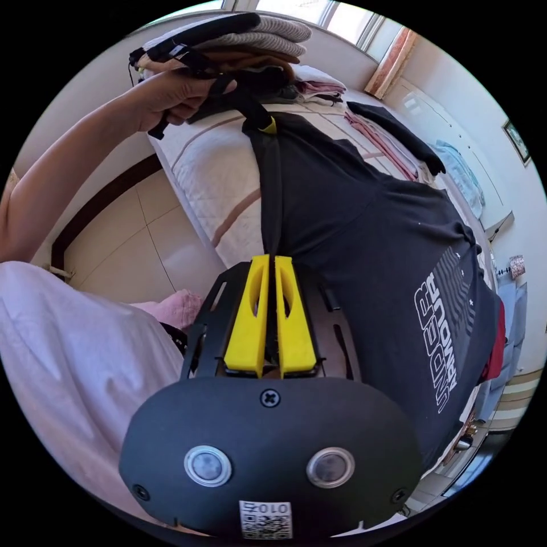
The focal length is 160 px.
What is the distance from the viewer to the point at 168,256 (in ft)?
2.356

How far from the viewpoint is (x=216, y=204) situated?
197 mm

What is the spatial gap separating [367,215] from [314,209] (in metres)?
0.078

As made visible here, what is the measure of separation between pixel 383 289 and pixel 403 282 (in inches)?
1.65

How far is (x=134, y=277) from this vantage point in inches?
25.92

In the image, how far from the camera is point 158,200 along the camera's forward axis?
0.777m

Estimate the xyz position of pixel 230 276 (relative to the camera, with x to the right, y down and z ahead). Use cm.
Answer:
(-2.7, -0.1, 10.0)

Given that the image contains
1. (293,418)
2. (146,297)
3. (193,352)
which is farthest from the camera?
(146,297)

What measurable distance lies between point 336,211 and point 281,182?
0.253 feet

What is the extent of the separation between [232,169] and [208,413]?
246 mm

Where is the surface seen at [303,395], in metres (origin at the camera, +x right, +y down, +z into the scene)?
(0.011, 0.040, 0.046)

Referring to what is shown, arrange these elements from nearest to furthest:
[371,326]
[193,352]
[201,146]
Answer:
[193,352] < [371,326] < [201,146]

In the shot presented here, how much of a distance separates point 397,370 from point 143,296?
0.958m

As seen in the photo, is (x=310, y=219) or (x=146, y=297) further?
(x=146, y=297)

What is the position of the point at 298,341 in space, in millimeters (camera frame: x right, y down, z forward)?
(12, 28, 68)

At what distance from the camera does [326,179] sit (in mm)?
189

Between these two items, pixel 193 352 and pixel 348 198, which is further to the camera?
pixel 348 198

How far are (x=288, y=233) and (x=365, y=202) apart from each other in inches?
5.05

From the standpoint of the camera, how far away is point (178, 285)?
0.699m

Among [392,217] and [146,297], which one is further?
[146,297]

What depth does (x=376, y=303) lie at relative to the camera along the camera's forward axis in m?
0.162

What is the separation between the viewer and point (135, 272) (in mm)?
666

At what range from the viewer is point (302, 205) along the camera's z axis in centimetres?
17.6
